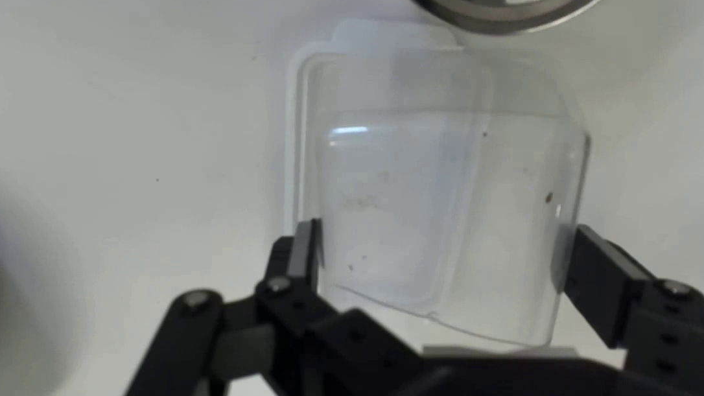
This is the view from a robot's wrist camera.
how much behind the surface at (x=224, y=83) is the surface at (x=73, y=354)
Reply in plain English.
Relative to the surface at (x=224, y=83), the surface at (x=73, y=354) is further back by 10.6cm.

how much behind the surface at (x=610, y=249) is the surface at (x=332, y=291)
Reply in plain English.
Relative to the surface at (x=610, y=249), the surface at (x=332, y=291) is further back by 12.3cm.

Please tell me the depth of the surface at (x=288, y=52) as seen from the camera. Reply in plain English.
The surface at (x=288, y=52) lies at roughly 24.4cm from the camera.

Say the depth of the surface at (x=56, y=155). Reply in plain English.
From the viewpoint of this photo, the surface at (x=56, y=155) is 28.0cm away.

Need depth of the surface at (x=168, y=286) from the camera. Reply in plain English.
The surface at (x=168, y=286) is at a depth of 32.3cm.

